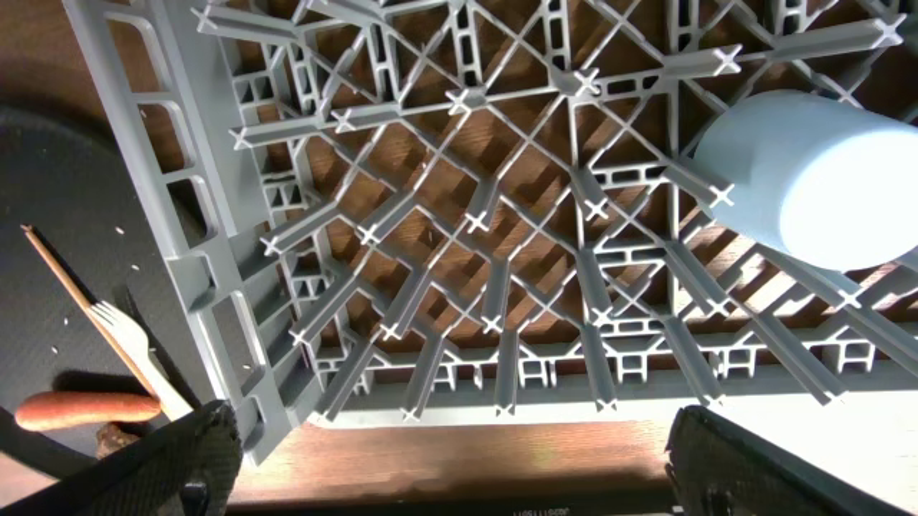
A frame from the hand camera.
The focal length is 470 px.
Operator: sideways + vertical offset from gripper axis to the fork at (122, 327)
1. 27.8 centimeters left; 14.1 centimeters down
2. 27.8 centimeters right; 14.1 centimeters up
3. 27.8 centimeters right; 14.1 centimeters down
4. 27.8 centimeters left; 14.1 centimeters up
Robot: 1
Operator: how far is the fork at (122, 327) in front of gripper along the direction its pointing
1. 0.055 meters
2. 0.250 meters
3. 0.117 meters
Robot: 2
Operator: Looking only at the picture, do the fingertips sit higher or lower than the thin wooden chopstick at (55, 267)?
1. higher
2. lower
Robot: 2
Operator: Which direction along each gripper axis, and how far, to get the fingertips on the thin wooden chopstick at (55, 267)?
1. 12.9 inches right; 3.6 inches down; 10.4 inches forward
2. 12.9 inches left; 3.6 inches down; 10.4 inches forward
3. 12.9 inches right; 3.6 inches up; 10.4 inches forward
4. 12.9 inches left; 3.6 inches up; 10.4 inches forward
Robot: 2
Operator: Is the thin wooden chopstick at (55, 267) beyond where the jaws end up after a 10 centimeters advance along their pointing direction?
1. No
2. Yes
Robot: 2
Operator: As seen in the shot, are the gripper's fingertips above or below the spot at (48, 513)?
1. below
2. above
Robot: 2
